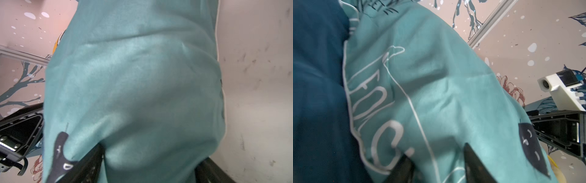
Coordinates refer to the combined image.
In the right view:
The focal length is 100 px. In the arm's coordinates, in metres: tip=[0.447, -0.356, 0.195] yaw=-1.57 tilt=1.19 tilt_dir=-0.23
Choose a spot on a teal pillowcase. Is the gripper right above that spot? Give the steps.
Teal pillowcase: pixel (451, 94)
Going straight down, the gripper lands at: (439, 147)
Offset right in the image ≈ 0.001 m
Offset up in the image ≈ 0.042 m
Image right, in the arm's axes = (cos(yaw), sin(yaw)) = (cos(-1.57), sin(-1.57)) = (0.001, -1.000)
Image up, in the arm's axes = (-sin(yaw), cos(yaw)) = (1.000, 0.001)
Move = offset right × image right + offset up × image up = 0.001 × (0.001, -1.000) + 0.042 × (1.000, 0.001) = (0.042, -0.001) m
Goal = tip + move = (0.447, -0.356) + (0.042, -0.001) = (0.489, -0.357) m
Length of the move = √(0.042² + (-0.001)²) = 0.042 m
Lined up (within 0.02 m)? 0.042 ≥ 0.02, so no
